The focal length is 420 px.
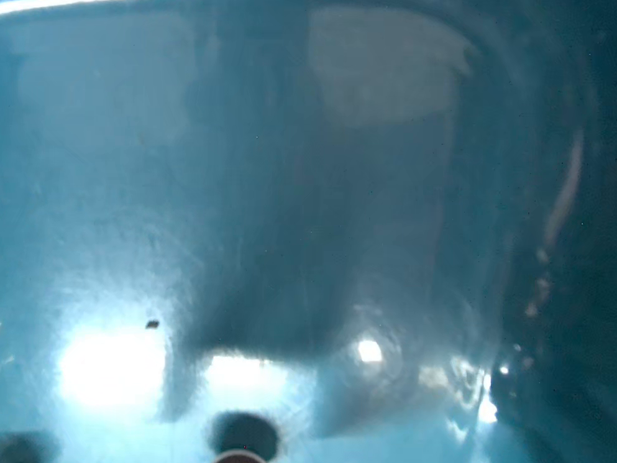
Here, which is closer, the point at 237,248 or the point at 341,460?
the point at 237,248

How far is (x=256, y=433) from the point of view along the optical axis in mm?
104

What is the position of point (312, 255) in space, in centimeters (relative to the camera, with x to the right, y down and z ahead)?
(0.0, 0.5, 9.0)

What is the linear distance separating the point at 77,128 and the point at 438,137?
68 mm

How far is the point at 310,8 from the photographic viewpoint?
74 mm

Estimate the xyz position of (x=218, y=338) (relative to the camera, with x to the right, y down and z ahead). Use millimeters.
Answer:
(-22, 24, 94)

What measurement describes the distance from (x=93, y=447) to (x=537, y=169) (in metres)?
0.119

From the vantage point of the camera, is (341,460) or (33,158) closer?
(33,158)

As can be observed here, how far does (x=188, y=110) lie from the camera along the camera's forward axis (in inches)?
3.04

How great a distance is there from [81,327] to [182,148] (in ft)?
0.155

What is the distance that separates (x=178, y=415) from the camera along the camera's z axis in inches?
3.93

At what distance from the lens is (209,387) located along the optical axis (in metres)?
0.098

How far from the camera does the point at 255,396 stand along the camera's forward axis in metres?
0.100

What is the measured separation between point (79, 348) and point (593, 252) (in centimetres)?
10.7

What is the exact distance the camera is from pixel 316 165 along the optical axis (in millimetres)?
84

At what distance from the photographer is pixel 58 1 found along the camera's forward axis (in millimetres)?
68

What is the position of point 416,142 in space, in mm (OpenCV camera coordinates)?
(19, -15, 84)

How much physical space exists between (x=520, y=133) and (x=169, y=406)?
93 millimetres

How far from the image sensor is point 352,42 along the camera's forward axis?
77 mm

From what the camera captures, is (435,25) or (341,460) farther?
(341,460)
